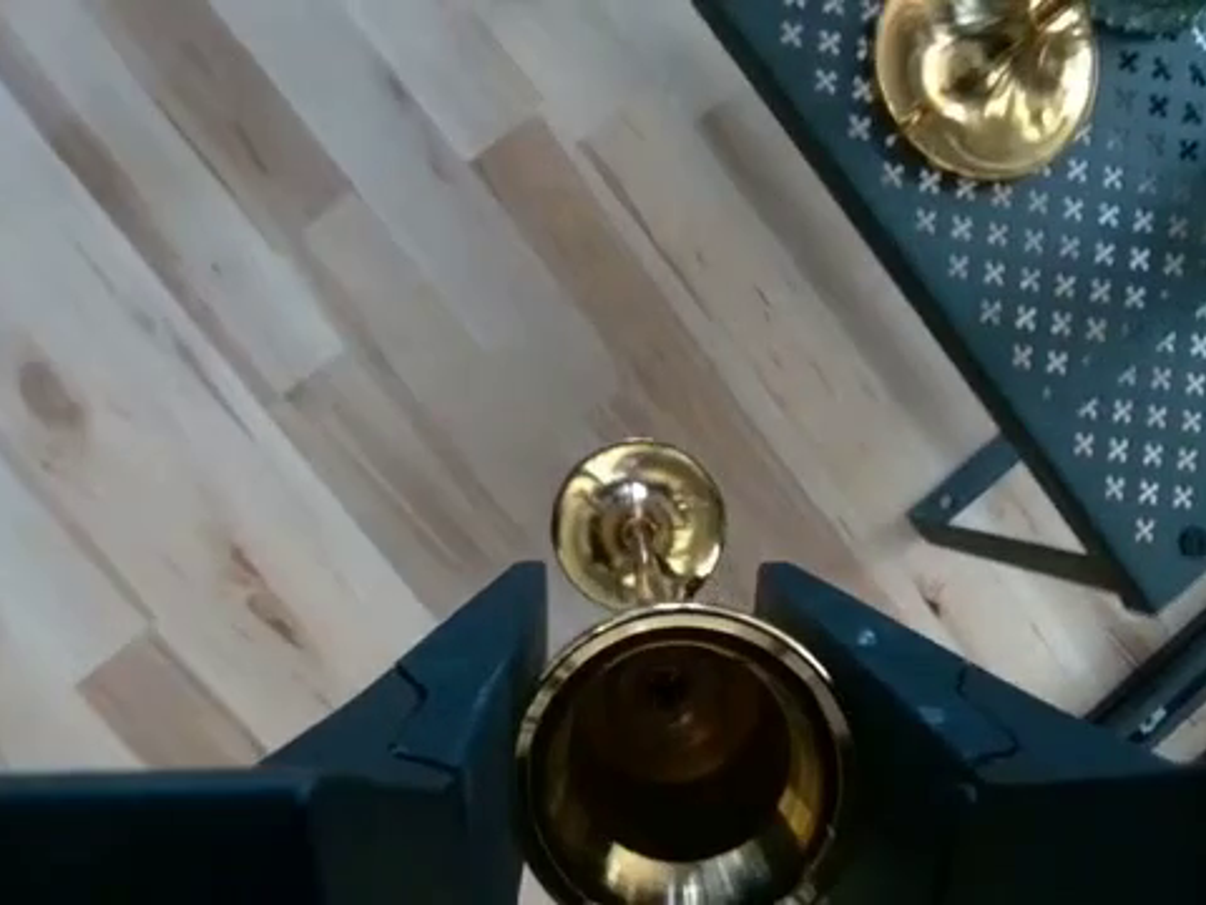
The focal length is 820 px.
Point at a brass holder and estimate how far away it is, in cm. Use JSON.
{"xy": [682, 730], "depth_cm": 9.0}
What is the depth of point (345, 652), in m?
0.35
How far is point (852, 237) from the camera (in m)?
0.37
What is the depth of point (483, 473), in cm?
35.4
